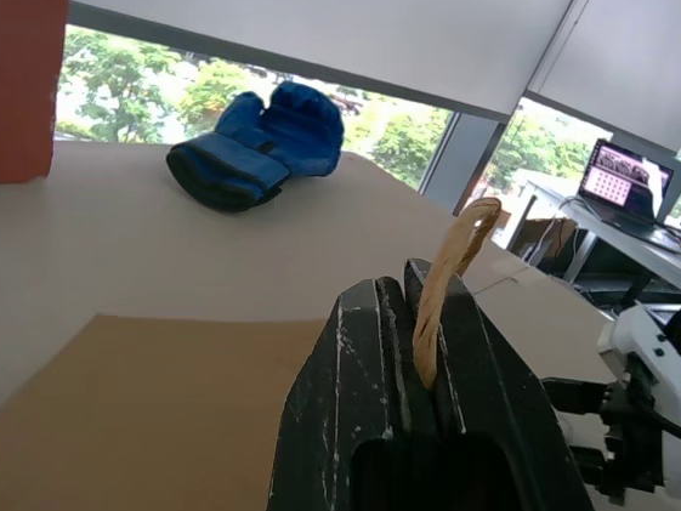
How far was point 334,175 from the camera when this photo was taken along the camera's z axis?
30.33 inches

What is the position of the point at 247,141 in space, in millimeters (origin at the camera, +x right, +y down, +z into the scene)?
(-118, -145, 612)

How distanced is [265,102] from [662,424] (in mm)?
626

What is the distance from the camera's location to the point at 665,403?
0.887ft

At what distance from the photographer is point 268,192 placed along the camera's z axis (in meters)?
0.546

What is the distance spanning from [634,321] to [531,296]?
35.7 centimetres

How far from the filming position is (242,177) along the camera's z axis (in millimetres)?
535

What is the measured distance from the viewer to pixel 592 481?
300mm

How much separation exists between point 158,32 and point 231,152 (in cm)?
33.5

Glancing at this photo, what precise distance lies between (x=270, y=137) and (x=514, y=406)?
627 mm

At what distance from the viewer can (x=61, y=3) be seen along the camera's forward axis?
402mm

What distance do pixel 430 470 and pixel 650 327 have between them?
0.952 ft

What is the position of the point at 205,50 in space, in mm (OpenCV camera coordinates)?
(-230, -351, 824)

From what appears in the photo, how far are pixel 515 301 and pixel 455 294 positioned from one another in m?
0.564

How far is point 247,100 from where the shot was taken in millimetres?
685

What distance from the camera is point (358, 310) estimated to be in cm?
7.3

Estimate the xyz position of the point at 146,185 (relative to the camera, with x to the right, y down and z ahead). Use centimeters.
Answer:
(-21.0, -7.6, 52.3)

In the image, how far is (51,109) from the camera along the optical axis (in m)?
0.443
